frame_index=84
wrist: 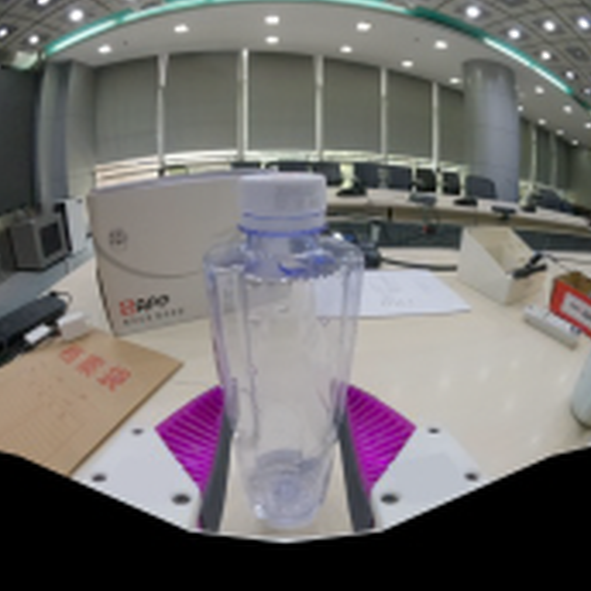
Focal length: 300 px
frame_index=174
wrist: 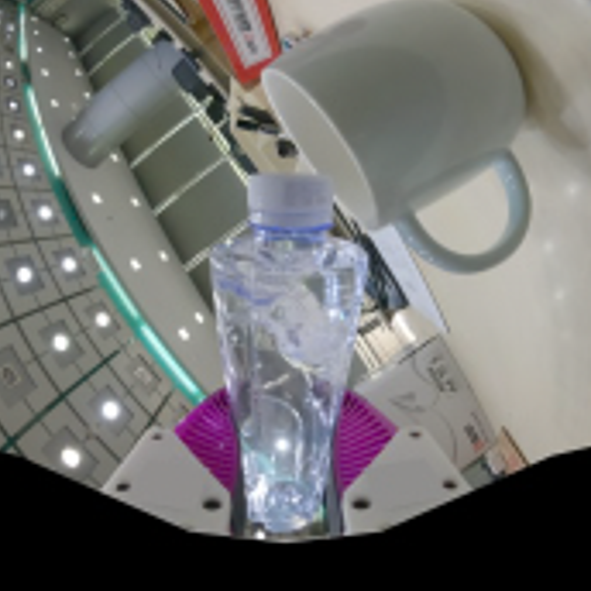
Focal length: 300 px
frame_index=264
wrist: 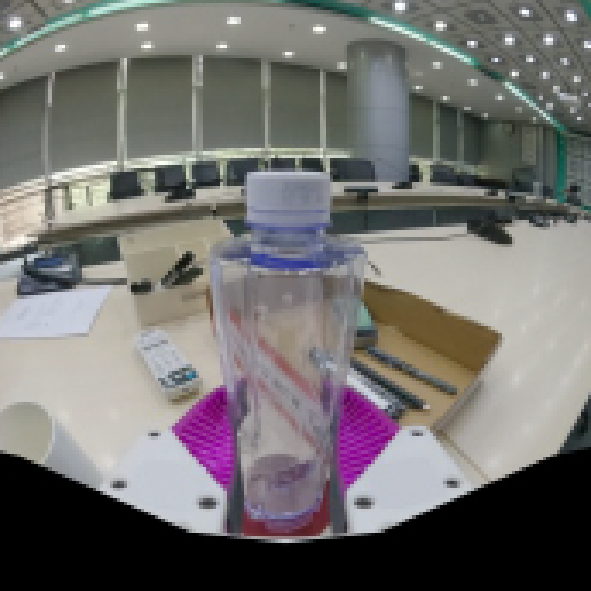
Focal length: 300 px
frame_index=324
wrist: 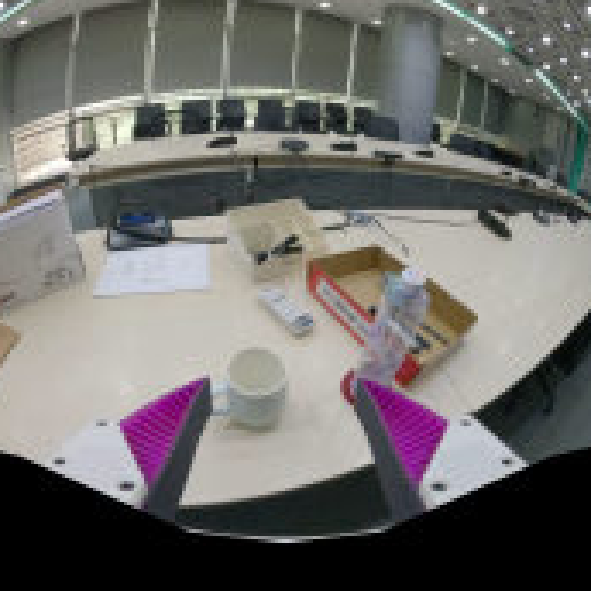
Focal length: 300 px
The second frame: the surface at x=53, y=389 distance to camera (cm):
166
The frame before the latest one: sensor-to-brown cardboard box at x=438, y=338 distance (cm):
37
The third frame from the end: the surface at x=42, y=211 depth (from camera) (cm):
236
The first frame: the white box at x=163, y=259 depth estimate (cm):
40
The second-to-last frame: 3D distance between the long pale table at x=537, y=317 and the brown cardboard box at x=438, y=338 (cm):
30
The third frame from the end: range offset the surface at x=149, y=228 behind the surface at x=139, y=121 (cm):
131
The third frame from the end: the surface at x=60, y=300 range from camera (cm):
221
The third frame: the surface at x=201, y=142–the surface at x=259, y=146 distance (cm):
116
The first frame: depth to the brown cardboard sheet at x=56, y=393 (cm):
26
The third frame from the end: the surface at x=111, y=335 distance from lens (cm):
274
